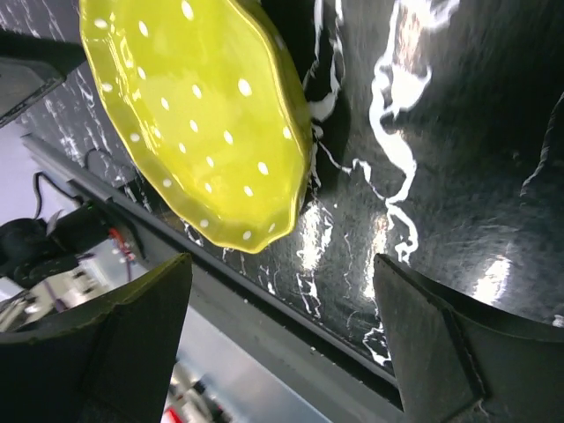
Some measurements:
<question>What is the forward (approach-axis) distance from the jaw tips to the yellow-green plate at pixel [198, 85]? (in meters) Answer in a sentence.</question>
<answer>The along-axis distance from the fingertips to the yellow-green plate at pixel [198, 85] works out to 0.107 m.</answer>
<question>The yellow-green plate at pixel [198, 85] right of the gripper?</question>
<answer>No</answer>
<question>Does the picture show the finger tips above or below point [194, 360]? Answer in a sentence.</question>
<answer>In the picture, the finger tips are above point [194, 360].</answer>
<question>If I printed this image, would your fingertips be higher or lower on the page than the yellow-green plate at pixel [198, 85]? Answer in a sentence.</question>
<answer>In the image, the fingertips appear lower than the yellow-green plate at pixel [198, 85].</answer>
